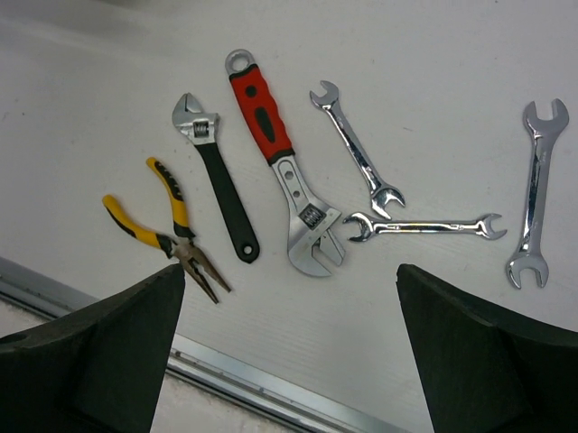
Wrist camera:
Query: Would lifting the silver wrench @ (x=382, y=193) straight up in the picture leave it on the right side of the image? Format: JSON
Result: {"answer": "yes"}
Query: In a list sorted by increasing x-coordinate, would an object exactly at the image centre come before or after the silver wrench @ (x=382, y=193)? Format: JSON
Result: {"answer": "before"}
